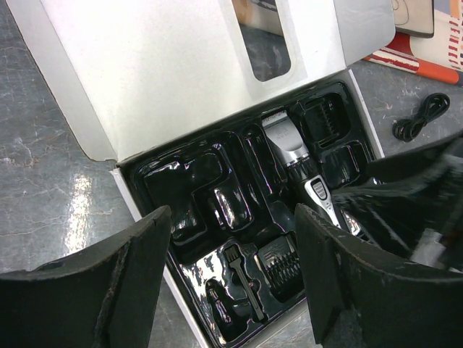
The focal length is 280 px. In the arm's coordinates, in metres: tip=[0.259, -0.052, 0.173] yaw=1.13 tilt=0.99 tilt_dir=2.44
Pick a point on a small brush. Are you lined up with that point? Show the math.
Small brush: at (232, 253)
Spot straight below the gripper: (184, 203)
Error right in the picture: about 0.042 m
Error up in the picture: about -0.047 m
Picture right, in the arm's axes = (cos(yaw), sin(yaw)) = (cos(1.13), sin(1.13)) = (0.427, 0.904)
Picture up, in the arm's axes = (-sin(yaw), cos(yaw)) = (-0.904, 0.427)
Move = error right * picture right + error up * picture up = 0.042 * (0.427, 0.904) + (-0.047) * (-0.904, 0.427) = (0.060, 0.018) m
New position = tip + move = (0.259, -0.052) + (0.060, 0.018) = (0.319, -0.034) m
Distance to move = sqrt(0.060^2 + 0.018^2) = 0.063 m
Lined up (within 0.02 m)? 0.063 >= 0.02, so no
